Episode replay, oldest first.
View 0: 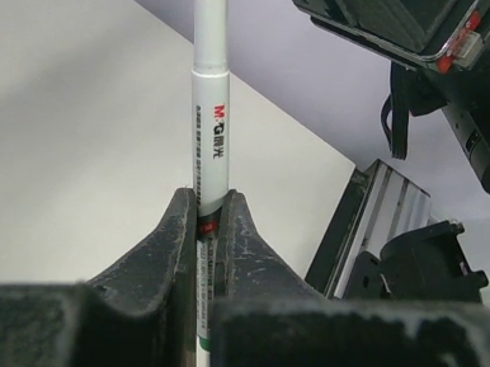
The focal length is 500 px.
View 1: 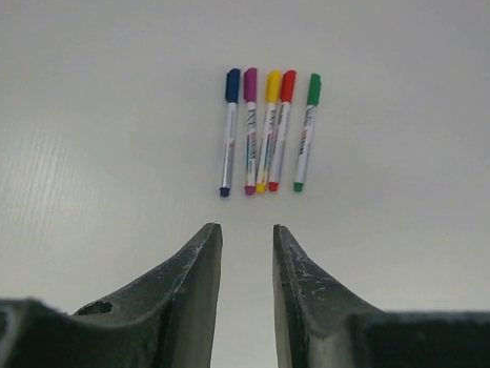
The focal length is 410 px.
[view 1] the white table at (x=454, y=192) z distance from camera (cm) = 48
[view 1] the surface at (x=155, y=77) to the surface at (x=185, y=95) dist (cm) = 4
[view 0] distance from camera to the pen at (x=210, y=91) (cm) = 12
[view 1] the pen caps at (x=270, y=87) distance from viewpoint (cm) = 45
